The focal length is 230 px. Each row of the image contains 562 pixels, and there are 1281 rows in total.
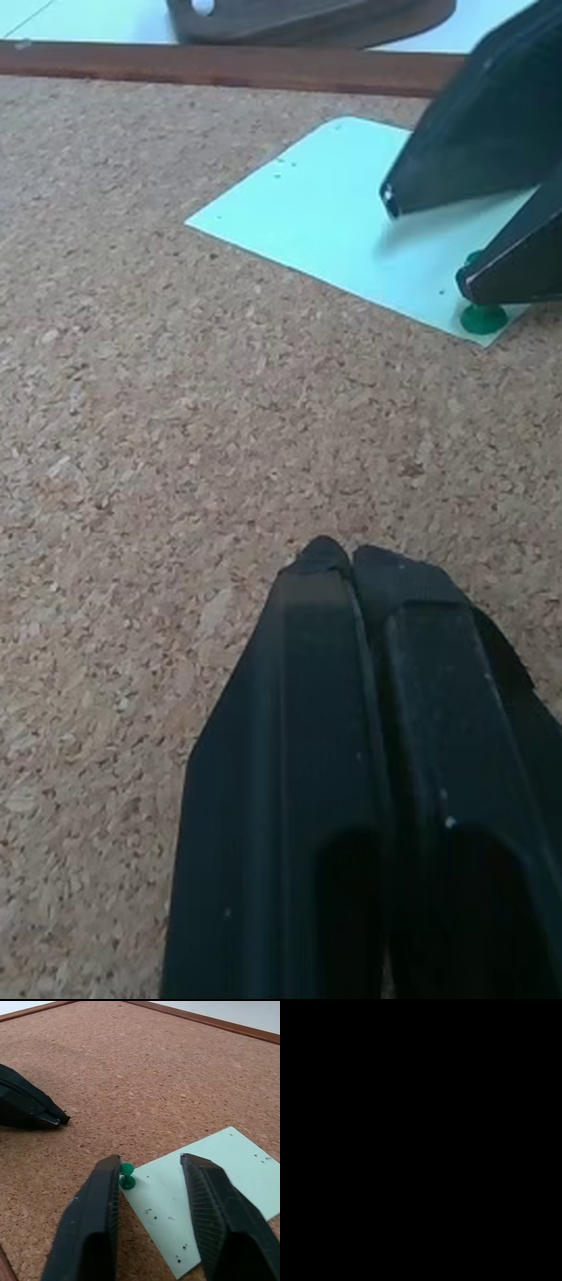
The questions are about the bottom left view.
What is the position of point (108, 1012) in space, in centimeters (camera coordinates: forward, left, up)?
(28.0, 3.9, 15.8)

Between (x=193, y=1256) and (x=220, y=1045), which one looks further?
(x=220, y=1045)

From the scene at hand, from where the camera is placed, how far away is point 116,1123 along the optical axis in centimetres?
13.6

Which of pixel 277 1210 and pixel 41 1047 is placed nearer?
pixel 277 1210

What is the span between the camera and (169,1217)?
0.311 feet

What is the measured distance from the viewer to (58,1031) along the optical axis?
0.240m

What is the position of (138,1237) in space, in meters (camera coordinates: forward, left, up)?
(0.089, 0.001, -0.038)

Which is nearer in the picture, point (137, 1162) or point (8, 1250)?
point (8, 1250)

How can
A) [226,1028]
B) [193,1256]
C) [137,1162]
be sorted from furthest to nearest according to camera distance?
[226,1028] → [137,1162] → [193,1256]

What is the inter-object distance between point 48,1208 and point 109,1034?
0.193 metres

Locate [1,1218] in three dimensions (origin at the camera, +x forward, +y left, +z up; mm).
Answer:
(94, 59, -33)

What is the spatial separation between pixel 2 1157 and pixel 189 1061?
15.3 centimetres

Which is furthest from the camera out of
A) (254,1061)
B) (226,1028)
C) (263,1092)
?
(226,1028)

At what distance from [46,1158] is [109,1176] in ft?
0.185

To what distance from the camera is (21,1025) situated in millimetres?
257

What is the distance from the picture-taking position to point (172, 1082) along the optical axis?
6.56 inches

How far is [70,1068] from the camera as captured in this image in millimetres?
183

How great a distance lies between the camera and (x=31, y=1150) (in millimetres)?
121

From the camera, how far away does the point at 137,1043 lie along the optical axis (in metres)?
0.216

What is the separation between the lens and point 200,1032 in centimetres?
23.2

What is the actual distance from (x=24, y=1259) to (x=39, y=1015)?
294 mm

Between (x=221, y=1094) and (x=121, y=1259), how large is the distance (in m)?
0.122

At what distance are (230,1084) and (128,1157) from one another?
0.097 meters
